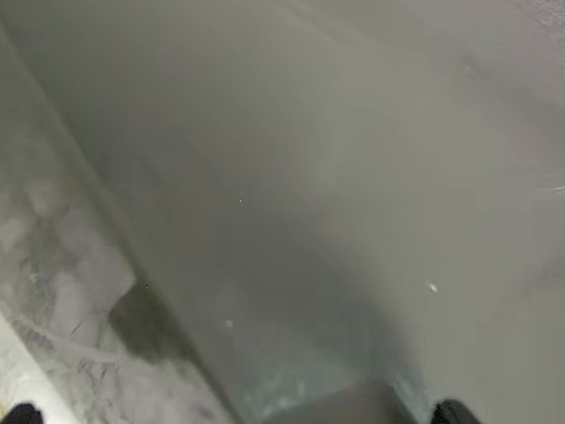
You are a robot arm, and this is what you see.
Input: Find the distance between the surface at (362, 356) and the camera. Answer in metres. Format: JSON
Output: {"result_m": 0.111}
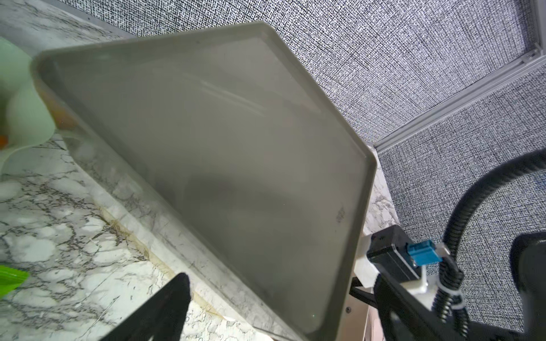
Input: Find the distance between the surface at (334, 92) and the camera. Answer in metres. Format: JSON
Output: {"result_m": 0.566}
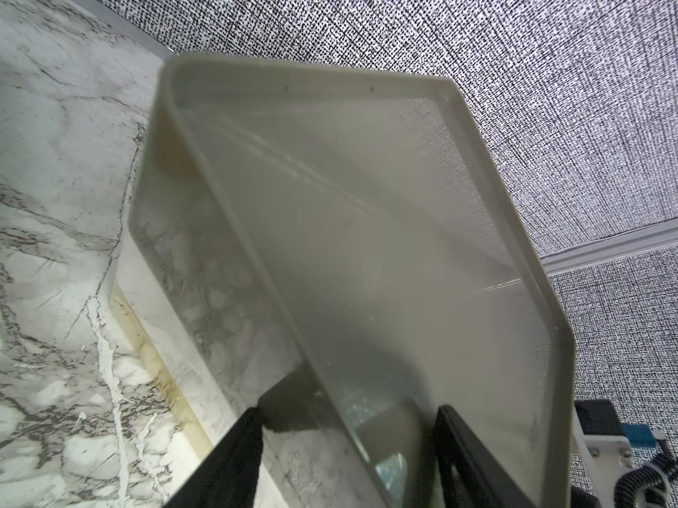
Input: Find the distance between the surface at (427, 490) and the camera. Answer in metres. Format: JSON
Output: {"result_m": 0.088}
